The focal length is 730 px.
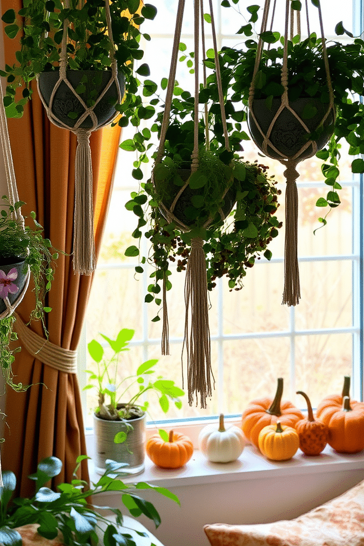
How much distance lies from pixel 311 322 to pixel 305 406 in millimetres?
328

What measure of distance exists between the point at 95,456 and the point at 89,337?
0.40 m

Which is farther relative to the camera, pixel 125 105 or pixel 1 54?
pixel 1 54

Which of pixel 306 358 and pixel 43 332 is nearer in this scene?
pixel 43 332

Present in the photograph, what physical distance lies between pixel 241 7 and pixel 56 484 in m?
1.72

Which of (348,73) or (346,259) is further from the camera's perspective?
(346,259)

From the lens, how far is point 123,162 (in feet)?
8.36

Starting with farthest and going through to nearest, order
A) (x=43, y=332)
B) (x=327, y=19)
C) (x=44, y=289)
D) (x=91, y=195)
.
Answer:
(x=327, y=19)
(x=43, y=332)
(x=44, y=289)
(x=91, y=195)

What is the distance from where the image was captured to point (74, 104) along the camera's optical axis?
3.25 feet

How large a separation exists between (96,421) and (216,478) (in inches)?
17.4

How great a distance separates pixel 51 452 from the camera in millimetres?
2246

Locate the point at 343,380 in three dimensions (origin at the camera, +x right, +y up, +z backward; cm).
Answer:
(60, -40, -277)

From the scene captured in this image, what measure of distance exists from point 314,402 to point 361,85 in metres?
1.91

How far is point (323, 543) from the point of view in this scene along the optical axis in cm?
223

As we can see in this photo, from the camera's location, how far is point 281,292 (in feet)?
9.13

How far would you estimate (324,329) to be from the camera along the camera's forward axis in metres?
2.81

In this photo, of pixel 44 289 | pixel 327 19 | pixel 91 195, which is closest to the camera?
pixel 91 195

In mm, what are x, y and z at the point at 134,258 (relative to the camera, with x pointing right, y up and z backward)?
(-170, 54, -2608)

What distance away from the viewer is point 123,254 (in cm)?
256

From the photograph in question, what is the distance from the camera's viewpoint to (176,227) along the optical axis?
104 cm

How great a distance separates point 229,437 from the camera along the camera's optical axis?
2.53 m

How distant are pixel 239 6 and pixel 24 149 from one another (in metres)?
0.97

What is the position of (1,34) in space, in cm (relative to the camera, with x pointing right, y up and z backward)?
(-55, 73, -219)
